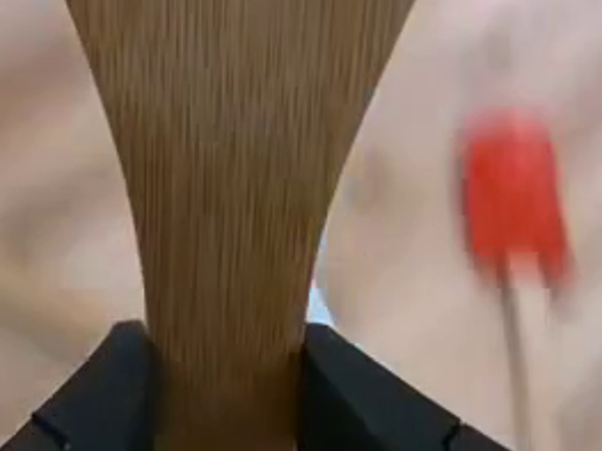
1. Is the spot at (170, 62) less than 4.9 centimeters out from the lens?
No.
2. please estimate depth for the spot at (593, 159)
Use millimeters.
474
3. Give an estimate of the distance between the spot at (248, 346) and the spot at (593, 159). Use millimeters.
420
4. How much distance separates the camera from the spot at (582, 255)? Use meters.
0.45
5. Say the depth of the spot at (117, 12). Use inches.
3
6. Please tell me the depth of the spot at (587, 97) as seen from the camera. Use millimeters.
485
